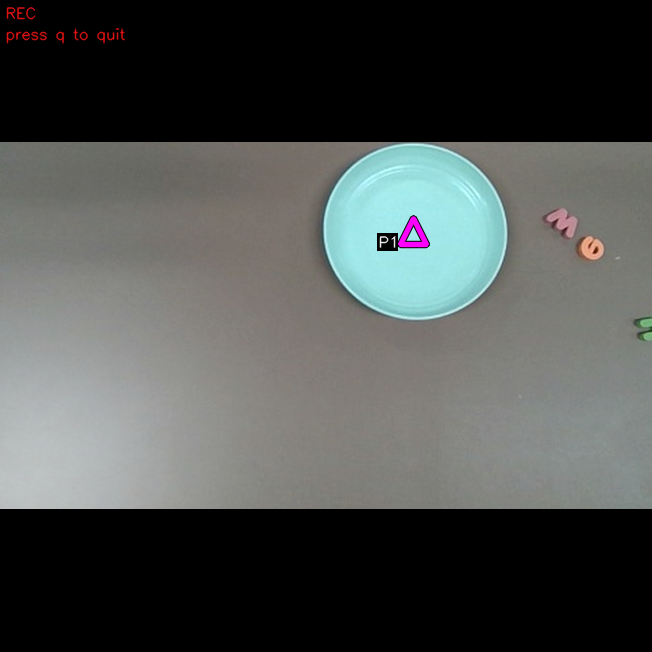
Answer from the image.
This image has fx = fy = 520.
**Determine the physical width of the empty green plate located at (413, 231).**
Approximately 20.0 centimetres

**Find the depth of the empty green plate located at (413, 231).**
Approximately 58.4 centimetres

